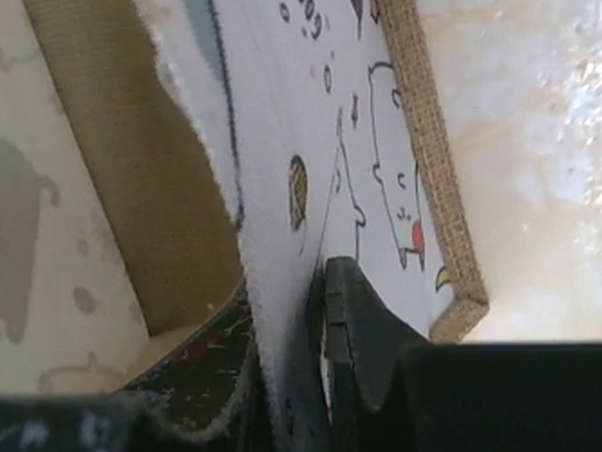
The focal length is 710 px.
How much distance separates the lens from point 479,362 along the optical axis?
36 mm

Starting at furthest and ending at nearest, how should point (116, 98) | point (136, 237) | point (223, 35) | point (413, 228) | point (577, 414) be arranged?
1. point (136, 237)
2. point (116, 98)
3. point (413, 228)
4. point (223, 35)
5. point (577, 414)

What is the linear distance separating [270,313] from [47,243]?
0.160 metres

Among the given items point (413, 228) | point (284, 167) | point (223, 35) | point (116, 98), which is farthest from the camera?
point (116, 98)

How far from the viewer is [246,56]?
0.320 ft

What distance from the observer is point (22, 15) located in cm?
23.4

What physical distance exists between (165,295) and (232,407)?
210mm

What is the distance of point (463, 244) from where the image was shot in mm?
244

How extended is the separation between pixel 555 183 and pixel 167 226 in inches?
5.44

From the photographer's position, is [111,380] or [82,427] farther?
[111,380]

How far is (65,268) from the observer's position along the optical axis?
0.245 metres

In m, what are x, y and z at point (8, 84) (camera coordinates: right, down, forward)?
(-0.093, -0.045, 0.226)

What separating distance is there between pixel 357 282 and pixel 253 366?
34 mm

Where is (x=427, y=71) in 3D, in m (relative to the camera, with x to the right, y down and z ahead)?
(0.041, -0.050, 0.222)

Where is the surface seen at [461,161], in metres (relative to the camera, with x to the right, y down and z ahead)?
(0.054, -0.022, 0.233)

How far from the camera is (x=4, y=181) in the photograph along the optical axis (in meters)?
0.222

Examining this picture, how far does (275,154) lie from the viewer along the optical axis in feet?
0.353

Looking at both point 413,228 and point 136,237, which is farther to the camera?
point 136,237

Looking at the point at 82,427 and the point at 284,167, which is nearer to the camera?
the point at 82,427

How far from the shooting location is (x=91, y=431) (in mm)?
34

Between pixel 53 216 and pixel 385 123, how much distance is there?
0.383ft

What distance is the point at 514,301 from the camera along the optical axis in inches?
9.80
